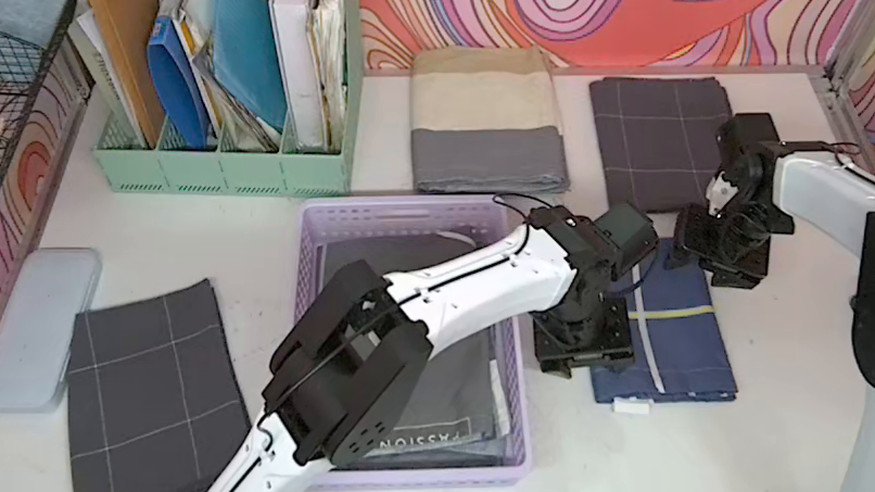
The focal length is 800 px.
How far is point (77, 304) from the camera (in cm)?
95.0
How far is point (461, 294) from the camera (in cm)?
62.3
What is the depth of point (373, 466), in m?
0.85
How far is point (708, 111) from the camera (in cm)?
116.6
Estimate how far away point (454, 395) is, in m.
0.89
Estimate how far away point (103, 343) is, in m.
0.93
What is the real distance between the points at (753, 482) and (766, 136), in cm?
37.4
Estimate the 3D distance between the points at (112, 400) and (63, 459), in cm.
7.5
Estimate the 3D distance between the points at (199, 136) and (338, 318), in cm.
56.6
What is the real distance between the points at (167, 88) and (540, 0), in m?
0.54
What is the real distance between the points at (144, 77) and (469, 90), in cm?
46.7
